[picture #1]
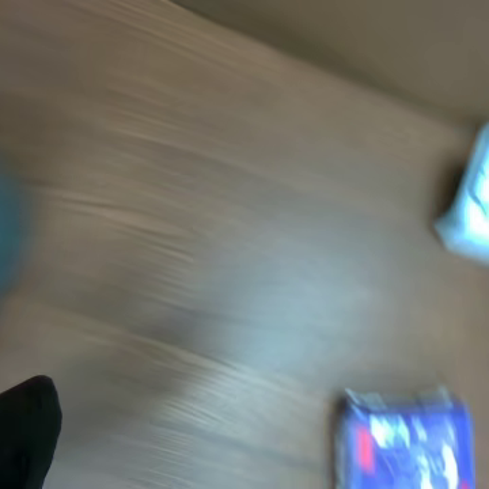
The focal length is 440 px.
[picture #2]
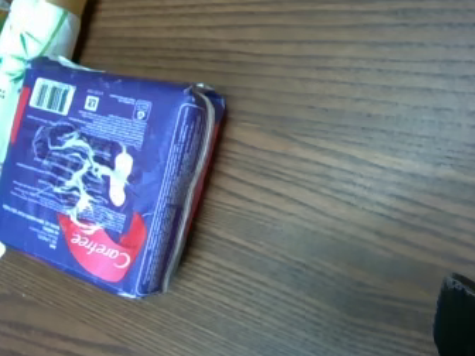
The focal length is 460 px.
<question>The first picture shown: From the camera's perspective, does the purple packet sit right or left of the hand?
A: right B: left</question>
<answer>A</answer>
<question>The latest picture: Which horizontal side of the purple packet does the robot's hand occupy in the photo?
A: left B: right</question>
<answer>B</answer>
